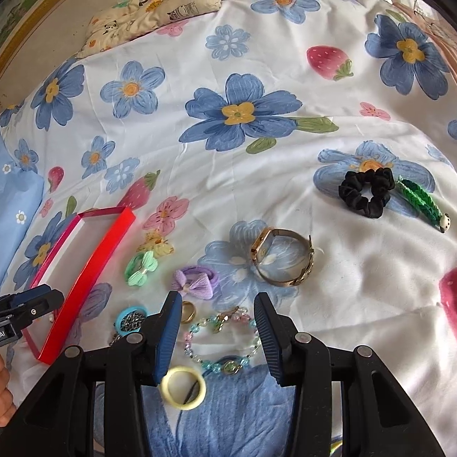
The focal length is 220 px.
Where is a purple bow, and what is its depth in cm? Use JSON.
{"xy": [198, 281], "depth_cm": 19.8}
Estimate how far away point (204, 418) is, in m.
0.120
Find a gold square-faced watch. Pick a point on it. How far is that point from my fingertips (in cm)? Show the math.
Where the fingertips would meet: at (217, 300), depth ≈ 12.9 cm
Gold square-faced watch: at (261, 246), depth ≈ 20.3 cm
Ahead = object depth - fingertip depth = 20.3 - 12.9 = 7.4 cm
Right of the fingertips ≈ 4.2 cm
Down from the fingertips ≈ -3.1 cm
Straight-line distance = √(ahead² + right² + down²) = √(7.4² + 4.2² + (-3.1)²) = 9.1 cm
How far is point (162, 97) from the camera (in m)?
0.450
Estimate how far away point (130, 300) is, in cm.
23.4
